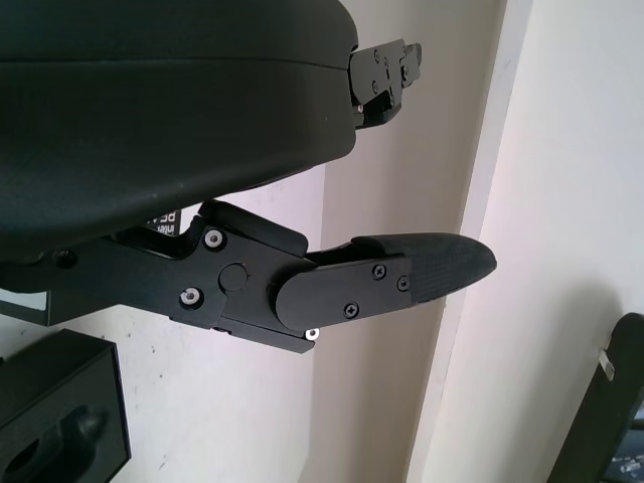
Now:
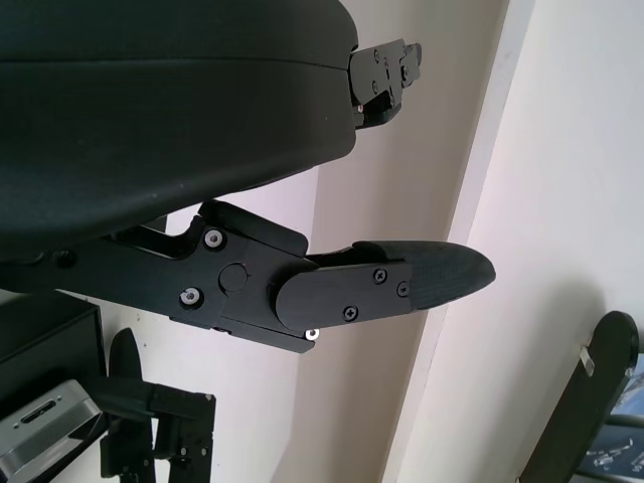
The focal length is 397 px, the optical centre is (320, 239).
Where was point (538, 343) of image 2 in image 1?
[555, 348]
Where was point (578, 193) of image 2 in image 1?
[586, 196]
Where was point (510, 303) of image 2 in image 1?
[524, 309]
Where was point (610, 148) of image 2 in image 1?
[616, 149]
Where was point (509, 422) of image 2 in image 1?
[530, 429]
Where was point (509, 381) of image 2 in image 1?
[527, 388]
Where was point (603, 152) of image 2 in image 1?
[609, 154]
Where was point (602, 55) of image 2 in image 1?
[602, 58]
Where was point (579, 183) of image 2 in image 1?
[586, 186]
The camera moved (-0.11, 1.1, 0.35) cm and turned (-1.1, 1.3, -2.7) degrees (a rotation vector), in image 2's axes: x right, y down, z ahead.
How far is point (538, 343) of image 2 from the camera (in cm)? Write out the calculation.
Match in image 1: (555, 348)
Lens distortion: small
Corrected for the turn = (555, 348) rotated by (1.1, -1.3, 2.7) degrees = (537, 349)
Disparity in y = 349 - 343 = 6 px, too small to triangulate
Estimated depth ≈ 69.2 cm
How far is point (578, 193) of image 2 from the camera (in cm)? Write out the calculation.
Match in image 1: (586, 196)
Lens distortion: small
Corrected for the turn = (586, 196) rotated by (1.1, -1.3, 2.7) degrees = (576, 201)
Disparity in y = 201 - 193 = 8 px, too small to triangulate
Estimated depth ≈ 58.9 cm
